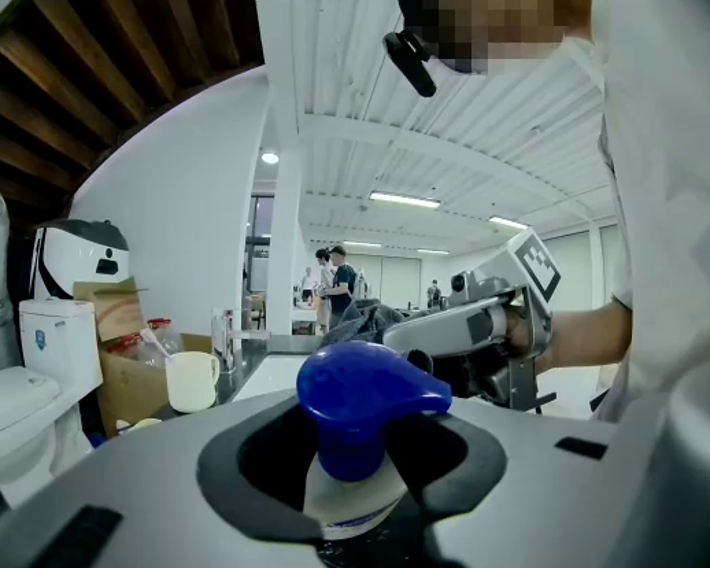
> Distance of the surface at (340, 229) from camera < 7.2 feet? (Y/N)
N.
> How far off is the surface at (435, 139) from whoever took this picture? Report lengths in feet.
Approx. 6.8 feet.
> Guess how far the surface at (167, 231) is from the lens. Report lengths in feet.
Approx. 3.3 feet.
> Between the surface at (503, 190) and the surface at (498, 395), which is further from where the shot was taken?
The surface at (503, 190).
